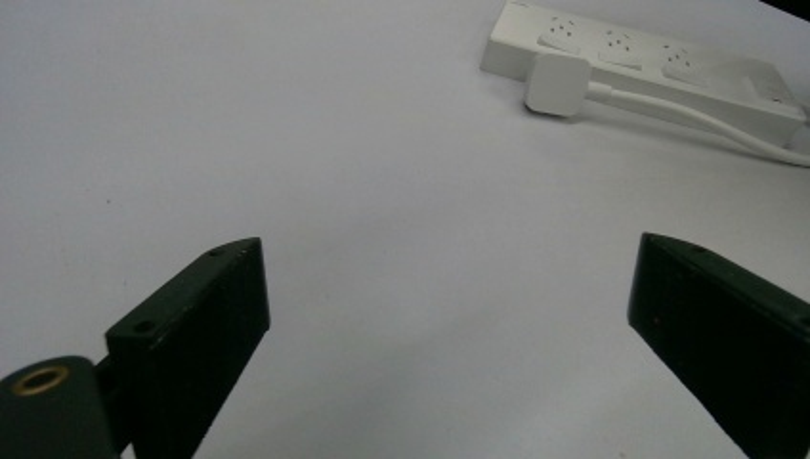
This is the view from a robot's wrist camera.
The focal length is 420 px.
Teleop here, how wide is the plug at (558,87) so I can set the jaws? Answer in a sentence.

To grasp the plug at (558,87), the gripper must open about 0.038 meters.

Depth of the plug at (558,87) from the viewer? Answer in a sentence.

In camera coordinates, the plug at (558,87) has a depth of 0.266 meters.

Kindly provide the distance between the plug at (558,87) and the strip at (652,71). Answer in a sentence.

Measured in 3D, the distance from the plug at (558,87) to the strip at (652,71) is 0.077 meters.

